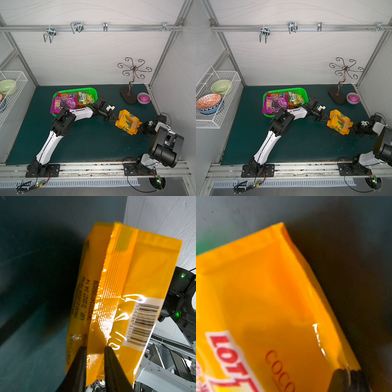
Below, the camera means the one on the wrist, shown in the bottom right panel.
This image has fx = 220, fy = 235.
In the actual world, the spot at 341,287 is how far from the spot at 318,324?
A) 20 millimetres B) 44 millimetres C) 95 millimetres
A
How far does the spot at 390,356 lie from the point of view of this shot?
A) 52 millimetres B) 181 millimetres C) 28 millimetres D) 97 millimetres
D
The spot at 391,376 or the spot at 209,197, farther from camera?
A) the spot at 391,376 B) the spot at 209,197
B
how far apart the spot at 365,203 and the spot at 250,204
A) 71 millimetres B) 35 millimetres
A
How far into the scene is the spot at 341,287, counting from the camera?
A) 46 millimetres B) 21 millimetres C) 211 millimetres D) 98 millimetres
D
